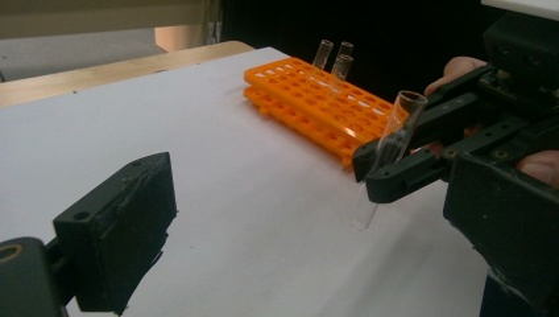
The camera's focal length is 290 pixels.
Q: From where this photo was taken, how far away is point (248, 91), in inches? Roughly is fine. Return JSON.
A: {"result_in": 16}
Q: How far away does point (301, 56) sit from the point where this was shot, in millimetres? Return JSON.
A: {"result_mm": 1348}
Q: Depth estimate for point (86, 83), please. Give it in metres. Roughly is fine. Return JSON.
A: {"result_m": 0.43}
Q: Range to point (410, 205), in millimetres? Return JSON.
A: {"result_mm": 328}
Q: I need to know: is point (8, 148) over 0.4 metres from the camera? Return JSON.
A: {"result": false}
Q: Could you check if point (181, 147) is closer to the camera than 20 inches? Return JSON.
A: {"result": true}
